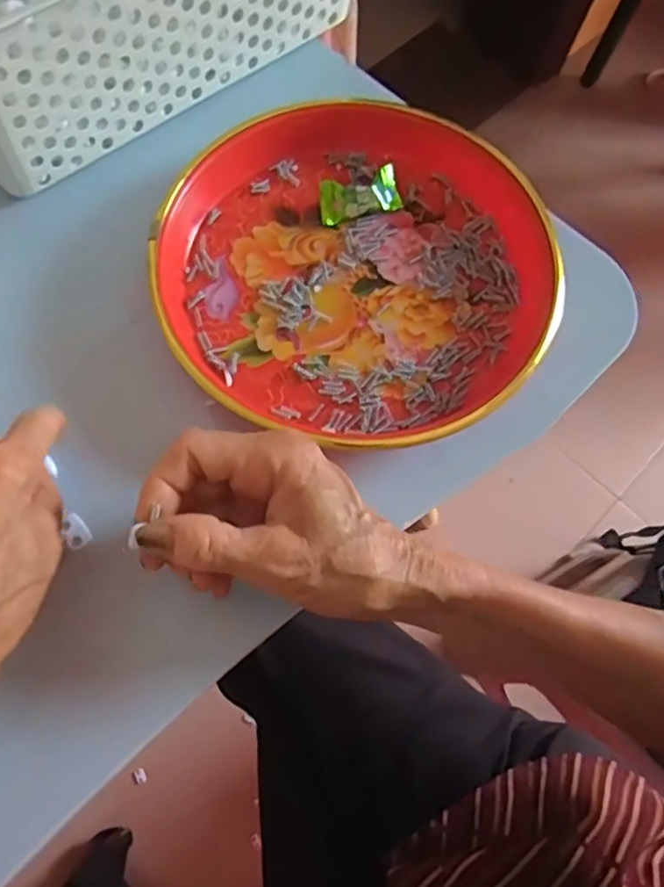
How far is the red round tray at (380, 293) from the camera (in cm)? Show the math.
Edges: (149, 272), (564, 272)
Actual size ≈ 23.4 cm
Size in pixels = 564 - 149 = 415 px
Focal length ≈ 630 px
Distance = focal length * actual size / size in pixels = 630 * 23.4 / 415 = 35.5 cm
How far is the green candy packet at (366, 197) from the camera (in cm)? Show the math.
Edges: (319, 205), (397, 185)
Actual size ≈ 4.8 cm
Size in pixels = sqrt((397 - 319)^2 + (205 - 185)^2) = 81 px
Distance = focal length * actual size / size in pixels = 630 * 4.8 / 81 = 37.3 cm
